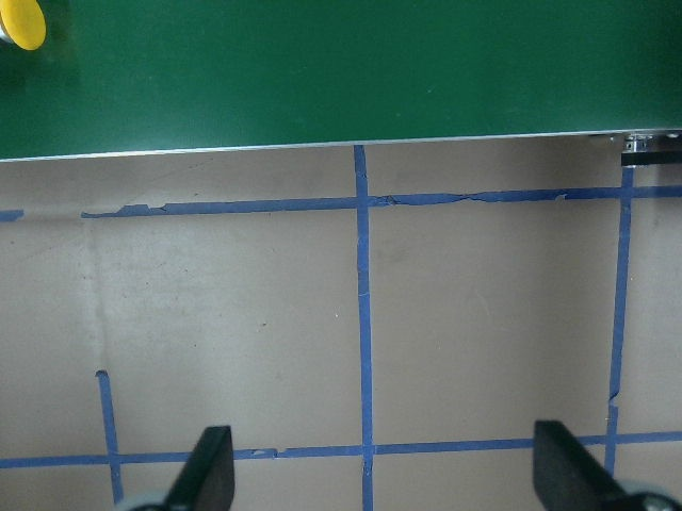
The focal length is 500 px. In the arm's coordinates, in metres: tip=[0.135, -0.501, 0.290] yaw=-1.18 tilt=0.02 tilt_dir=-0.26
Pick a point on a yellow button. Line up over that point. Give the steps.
Yellow button: pixel (22, 18)
Where the gripper would land: (353, 287)
Offset right in the picture ≈ -0.219 m
Offset up in the picture ≈ 0.205 m
Picture right, in the arm's axes = (cos(yaw), sin(yaw)) = (cos(-1.18), sin(-1.18)) = (0.381, -0.925)
Picture up, in the arm's axes = (-sin(yaw), cos(yaw)) = (0.925, 0.381)
Move = offset right · picture right + offset up · picture up = -0.219 · (0.381, -0.925) + 0.205 · (0.925, 0.381) = (0.106, 0.281) m
New position = tip + move = (0.135, -0.501) + (0.106, 0.281) = (0.241, -0.220) m
Distance to move = √(0.106² + 0.281²) = 0.300 m
Lined up already (within 0.02 m)? 0.300 ≥ 0.02, so no
